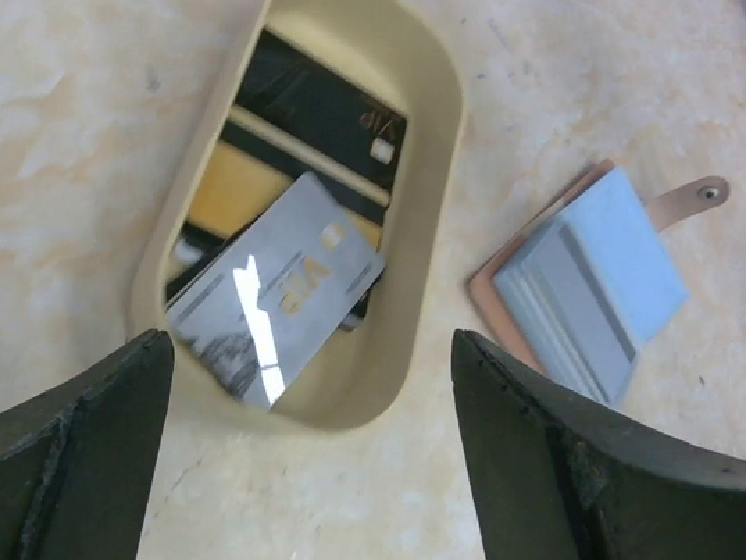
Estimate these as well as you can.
how far is the grey card at pixel (278,303) away from the gripper tips
[cm] Reply in plain English. Looks like 8.7 cm.
Figure out the distance from the fingertips to the black card at pixel (316,95). [cm] Reply in plain English. The black card at pixel (316,95) is 15.6 cm away.
After a 30 cm push forward along its pointing axis, is the end effector still shy of the oval tray at pixel (436,88)? (yes/no) No.
The oval tray at pixel (436,88), left of the hand or right of it? Reply in plain English. Right, no doubt.
